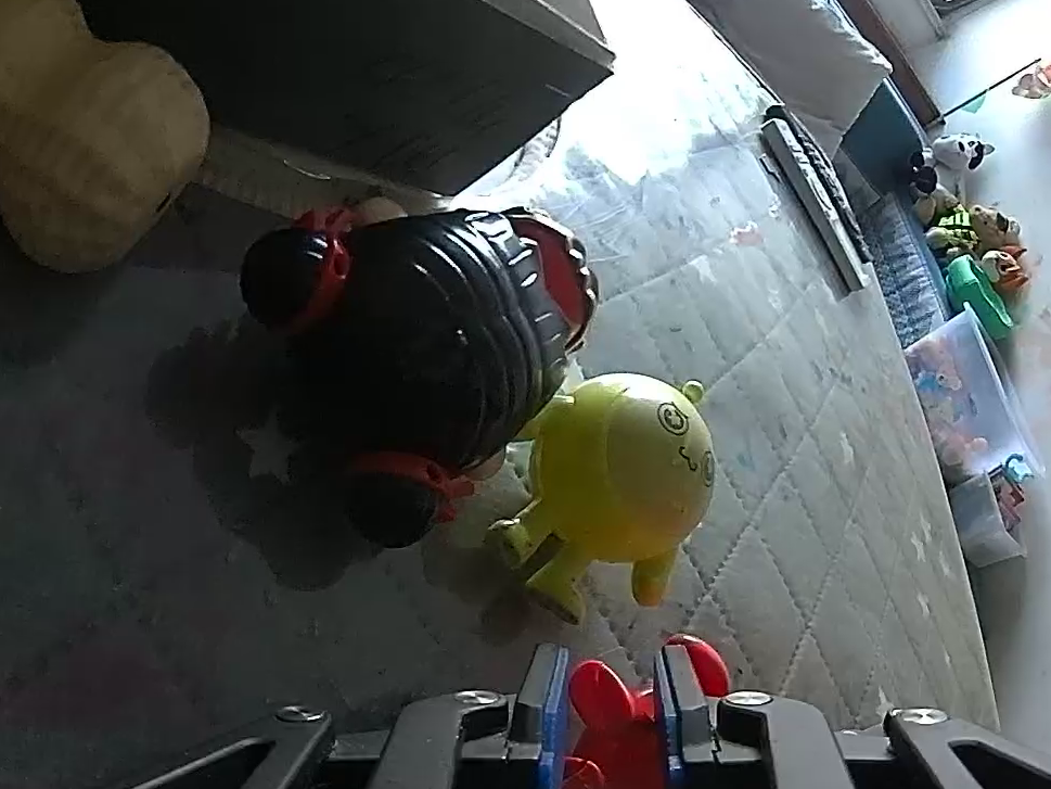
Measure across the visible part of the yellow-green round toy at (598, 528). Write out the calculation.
Real size ≈ 6.7 cm
Endpoints: (571, 620), (646, 375)
Apparent size = sqrt((646 - 571)^2 + (620 - 375)^2) = 256 px
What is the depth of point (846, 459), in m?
0.45
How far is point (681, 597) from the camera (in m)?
0.26
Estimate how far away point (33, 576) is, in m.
0.11
